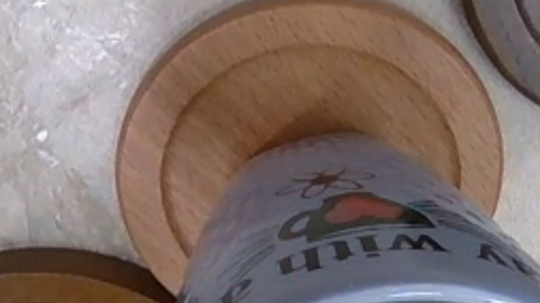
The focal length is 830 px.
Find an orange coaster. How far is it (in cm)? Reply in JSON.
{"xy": [282, 69], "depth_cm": 18.2}
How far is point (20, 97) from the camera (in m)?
0.193
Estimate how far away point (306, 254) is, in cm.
11.4
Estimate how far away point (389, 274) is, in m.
0.104
